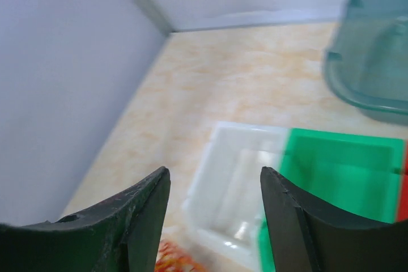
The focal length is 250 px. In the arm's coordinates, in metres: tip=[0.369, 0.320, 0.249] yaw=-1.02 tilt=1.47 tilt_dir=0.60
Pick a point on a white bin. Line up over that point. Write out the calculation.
White bin: pixel (243, 129)
Spot straight below the gripper: (303, 240)
Offset right in the picture ~ -0.041 m
Offset up in the picture ~ 0.140 m
Picture right, in the arm's axes = (cos(yaw), sin(yaw)) = (cos(-1.02), sin(-1.02)) = (0.523, -0.852)
Picture up, in the arm's axes = (-sin(yaw), cos(yaw)) = (0.852, 0.523)
Move = offset right * picture right + offset up * picture up = -0.041 * (0.523, -0.852) + 0.140 * (0.852, 0.523) = (0.098, 0.108) m
Goal = tip + move = (0.369, 0.320) + (0.098, 0.108) = (0.467, 0.428) m
Length of the move = sqrt(0.098**2 + 0.108**2) = 0.146 m
Lined up before the move (within 0.02 m)? 0.146 >= 0.02, so no
